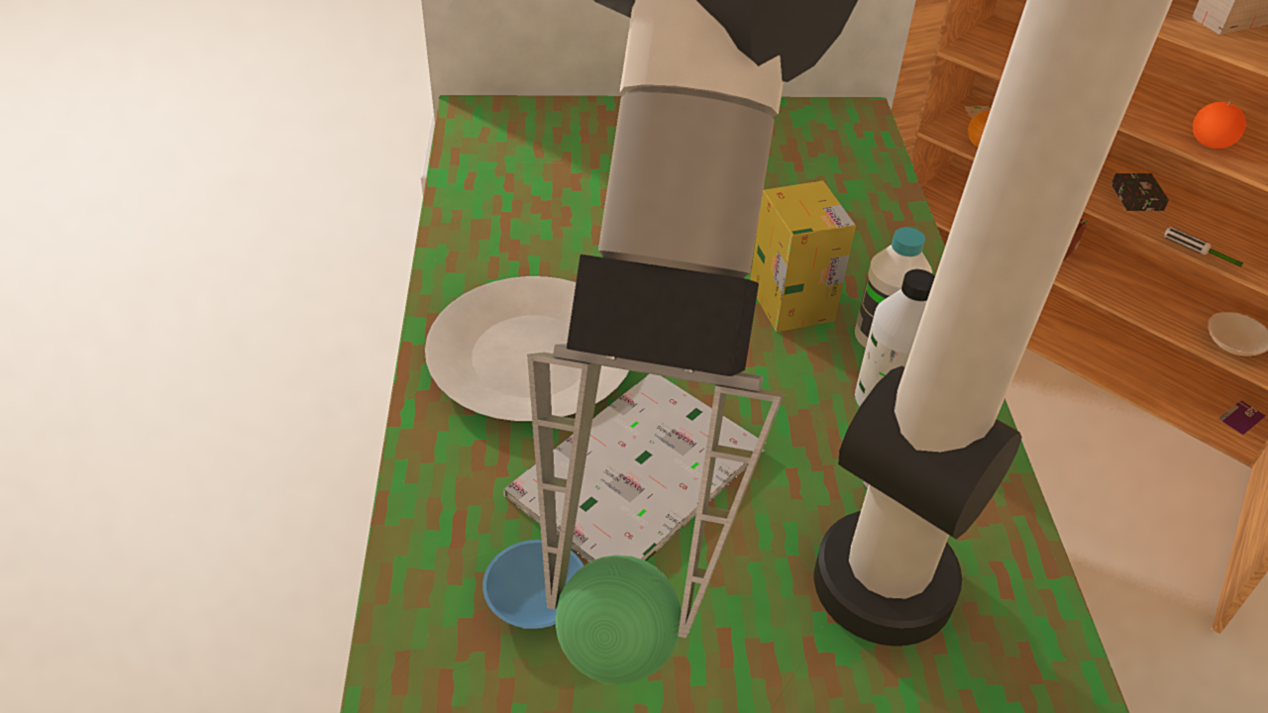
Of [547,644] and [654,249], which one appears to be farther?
[547,644]

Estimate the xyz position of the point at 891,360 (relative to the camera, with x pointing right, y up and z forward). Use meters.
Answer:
(0.239, -0.004, 1.013)

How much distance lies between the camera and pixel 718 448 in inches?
18.86

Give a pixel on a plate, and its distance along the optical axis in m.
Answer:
[499,343], 1.122 m

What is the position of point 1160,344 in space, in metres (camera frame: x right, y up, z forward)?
(1.120, 0.026, 2.315)

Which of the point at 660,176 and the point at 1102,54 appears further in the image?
the point at 1102,54

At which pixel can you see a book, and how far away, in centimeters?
[639, 471], 99.5 centimeters

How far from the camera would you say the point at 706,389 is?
108.9 centimetres

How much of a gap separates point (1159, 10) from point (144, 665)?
1.691 metres

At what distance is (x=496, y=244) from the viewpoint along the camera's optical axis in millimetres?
1245

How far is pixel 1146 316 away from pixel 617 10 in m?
1.897

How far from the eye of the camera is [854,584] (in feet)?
2.909

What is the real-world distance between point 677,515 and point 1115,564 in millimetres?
1267

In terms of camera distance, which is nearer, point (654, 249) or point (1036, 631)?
point (654, 249)

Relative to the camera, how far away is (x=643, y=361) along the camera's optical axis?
17.92 inches

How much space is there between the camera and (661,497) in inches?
38.37

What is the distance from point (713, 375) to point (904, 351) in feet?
1.878

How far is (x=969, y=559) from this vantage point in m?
0.951

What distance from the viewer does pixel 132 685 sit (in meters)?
1.687
